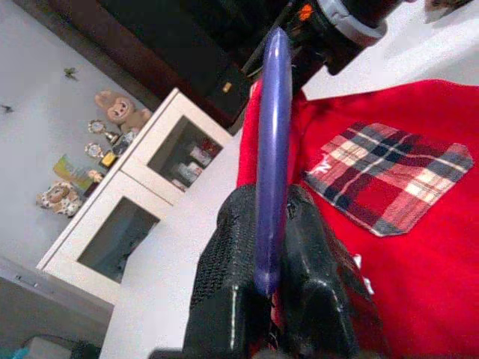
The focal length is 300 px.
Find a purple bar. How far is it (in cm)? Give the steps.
Position in the image: (277, 96)
Opposite edges: (265, 295), (279, 28)
Size in the image = √((279 - 265)² + (295 - 28)²) = 267 px
Real size ≈ 5.2 cm
Distance = focal length · real size / size in the image = 300 · 5.2 / 267 = 5.8 cm
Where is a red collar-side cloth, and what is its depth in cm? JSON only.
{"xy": [421, 271], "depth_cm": 18.0}
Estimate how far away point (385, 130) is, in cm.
26.3
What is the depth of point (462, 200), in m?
0.191
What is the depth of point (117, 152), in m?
1.067
